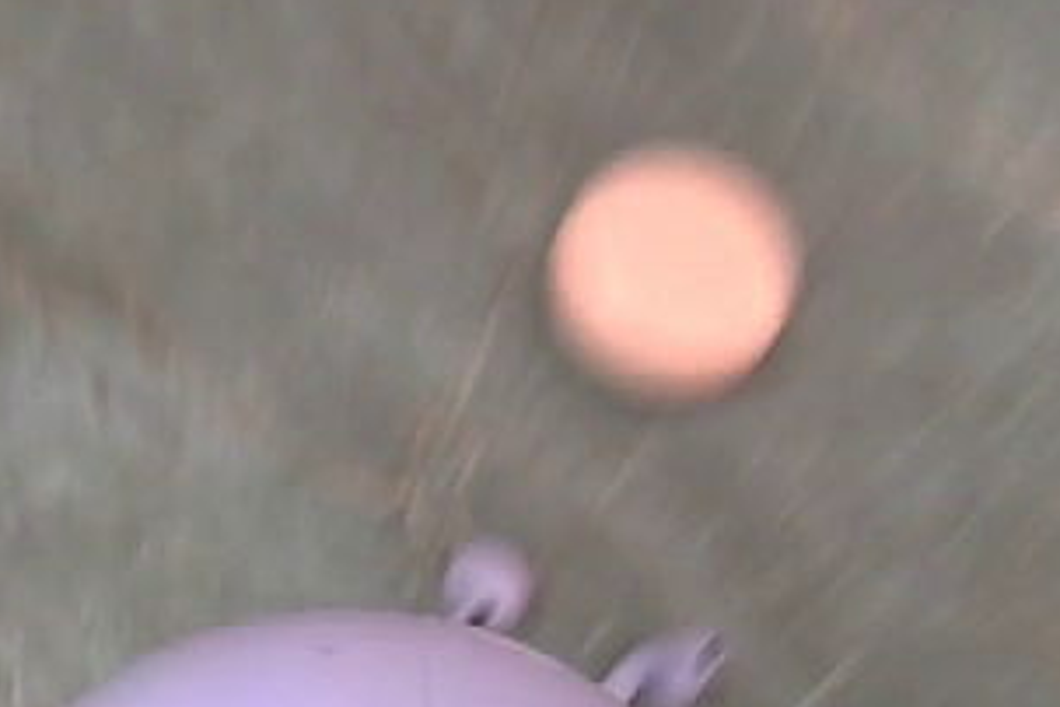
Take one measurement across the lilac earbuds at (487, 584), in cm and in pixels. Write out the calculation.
Real size ≈ 1.6 cm
Endpoints: (449, 565), (527, 604)
Size in pixels = sqrt((527 - 449)^2 + (604 - 565)^2) = 87 px
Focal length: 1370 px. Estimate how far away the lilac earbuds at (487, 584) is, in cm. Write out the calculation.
Depth = focal length * real size / size in pixels = 1370 * 1.6 / 87 = 25.2 cm
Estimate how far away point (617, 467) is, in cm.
27.7
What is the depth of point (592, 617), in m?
0.27
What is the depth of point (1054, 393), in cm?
29.9
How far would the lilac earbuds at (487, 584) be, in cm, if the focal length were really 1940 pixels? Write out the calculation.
Depth = focal length * real size / size in pixels = 1940 * 1.6 / 87 = 35.7 cm
